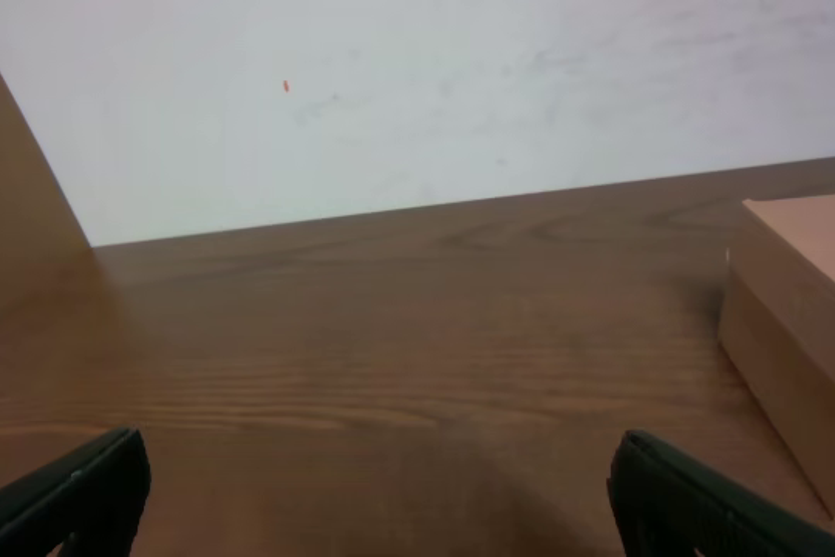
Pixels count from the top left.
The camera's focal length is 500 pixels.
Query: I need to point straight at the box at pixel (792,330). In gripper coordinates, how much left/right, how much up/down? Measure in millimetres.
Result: 205 to the right / 57 down
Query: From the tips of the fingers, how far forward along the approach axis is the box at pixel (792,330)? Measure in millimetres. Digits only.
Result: 137
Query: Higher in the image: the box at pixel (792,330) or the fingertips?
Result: the box at pixel (792,330)
